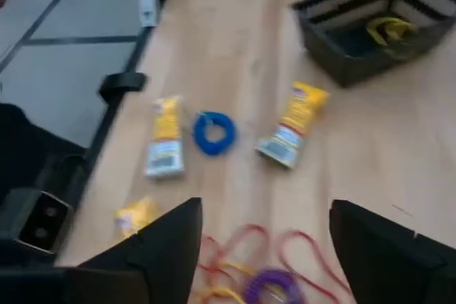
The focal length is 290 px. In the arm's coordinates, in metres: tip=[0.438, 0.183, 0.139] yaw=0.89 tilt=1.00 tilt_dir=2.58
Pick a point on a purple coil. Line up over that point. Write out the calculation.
Purple coil: pixel (274, 277)
Spot straight below the gripper: (280, 283)
Offset right in the picture ≈ -0.004 m
Offset up in the picture ≈ 0.005 m
Picture right, in the arm's axes = (cos(yaw), sin(yaw)) = (cos(0.89), sin(0.89)) = (0.629, 0.777)
Picture up, in the arm's axes = (-sin(yaw), cos(yaw)) = (-0.777, 0.629)
Move = offset right * picture right + offset up * picture up = -0.004 * (0.629, 0.777) + 0.005 * (-0.777, 0.629) = (-0.006, 0.000) m
New position = tip + move = (0.438, 0.183) + (-0.006, 0.000) = (0.432, 0.183) m
Length of the move = sqrt((-0.006)^2 + 0.000^2) = 0.006 m
Already lined up (within 0.02 m)? 0.006 < 0.02, so yes
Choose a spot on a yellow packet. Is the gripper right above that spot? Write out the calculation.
Yellow packet: pixel (280, 148)
Spot straight below the gripper: (280, 283)
Offset right in the picture ≈ 0.010 m
Offset up in the picture ≈ 0.106 m
Picture right, in the arm's axes = (cos(yaw), sin(yaw)) = (cos(0.89), sin(0.89)) = (0.629, 0.777)
Picture up, in the arm's axes = (-sin(yaw), cos(yaw)) = (-0.777, 0.629)
Move = offset right * picture right + offset up * picture up = 0.010 * (0.629, 0.777) + 0.106 * (-0.777, 0.629) = (-0.076, 0.074) m
New position = tip + move = (0.438, 0.183) + (-0.076, 0.074) = (0.362, 0.257) m
Length of the move = sqrt((-0.076)^2 + 0.074^2) = 0.106 m
Lined up (within 0.02 m)? 0.106 >= 0.02, so no
